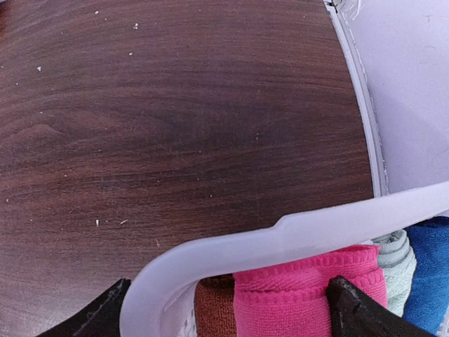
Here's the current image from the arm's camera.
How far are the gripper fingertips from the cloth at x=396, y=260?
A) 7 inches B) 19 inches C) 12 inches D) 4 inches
D)
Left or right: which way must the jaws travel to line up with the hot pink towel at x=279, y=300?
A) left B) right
B)
